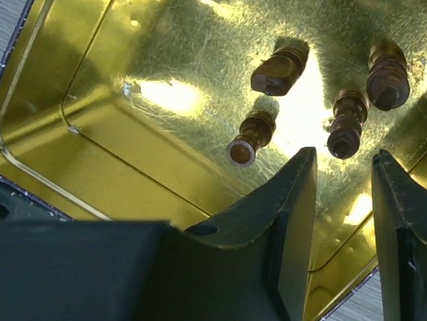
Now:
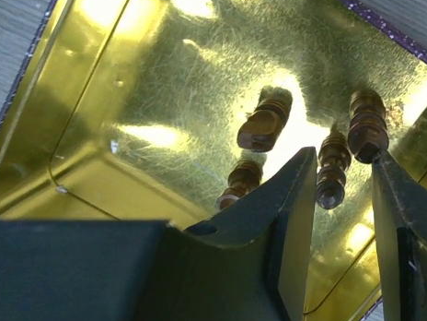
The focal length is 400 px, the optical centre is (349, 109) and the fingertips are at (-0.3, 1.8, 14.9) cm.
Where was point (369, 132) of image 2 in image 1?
[390, 77]
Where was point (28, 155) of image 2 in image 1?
[40, 90]
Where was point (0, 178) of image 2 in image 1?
[12, 110]
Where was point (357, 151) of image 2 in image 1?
[376, 97]
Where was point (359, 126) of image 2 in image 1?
[379, 73]
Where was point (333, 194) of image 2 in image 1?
[347, 142]
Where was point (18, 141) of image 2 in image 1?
[30, 74]
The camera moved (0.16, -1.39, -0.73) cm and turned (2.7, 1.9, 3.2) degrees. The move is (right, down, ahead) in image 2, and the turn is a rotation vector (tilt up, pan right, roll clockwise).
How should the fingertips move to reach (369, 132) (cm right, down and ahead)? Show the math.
Match in image 1: (390, 77)
Lens distortion: small
With the camera's turn undone = (390, 77) rotated by (-2.7, -1.9, -3.2) degrees = (375, 94)
Disparity in y = 94 − 132 = -38 px
Pixels from centre = 94 − 109 = -15 px
Depth = (focal length × move down − pixels from centre × move ahead) ÷ disparity = (400 × (-1.39) − (-15) × (-0.73)) ÷ (-38) = (-556 − 10.95) ÷ (-38) = -566.95 ÷ (-38) = 14.9 cm
Right of the camera = (x − centre x) × depth ÷ focal length = (369 − 349) × 14.9 ÷ 400 = 0.7 cm
Down from the camera = (y − centre y) × depth ÷ focal length = (132 − 109) × 14.9 ÷ 400 = 0.9 cm
Offset = (right, down, depth) − fingertips = (0.7, 0.9, 14.9) − (-0.3, 1.8, 14.9) = (1.0, -0.9, 0.0) cm
Would closing now pinch that exact spot? maybe
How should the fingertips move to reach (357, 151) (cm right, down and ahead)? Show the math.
Match in image 1: (376, 97)
Lens distortion: small
With the camera's turn undone = (376, 97) rotated by (-2.7, -1.9, -3.2) degrees = (363, 115)
Disparity in y = 115 − 151 = -36 px
Pixels from centre = 115 − 109 = 6 px
Depth = (focal length × move down − pixels from centre × move ahead) ÷ disparity = (400 × (-1.39) − 6 × (-0.73)) ÷ (-36) = (-556 − (-4.38)) ÷ (-36) = -551.62 ÷ (-36) = 15.3 cm
Right of the camera = (x − centre x) × depth ÷ focal length = (357 − 349) × 15.3 ÷ 400 = 0.3 cm
Down from the camera = (y − centre y) × depth ÷ focal length = (151 − 109) × 15.3 ÷ 400 = 1.6 cm
Offset = (right, down, depth) − fingertips = (0.3, 1.6, 15.3) − (-0.3, 1.8, 14.9) = (0.6, -0.2, 0.4) cm
Would closing now pinch that exact spot? yes
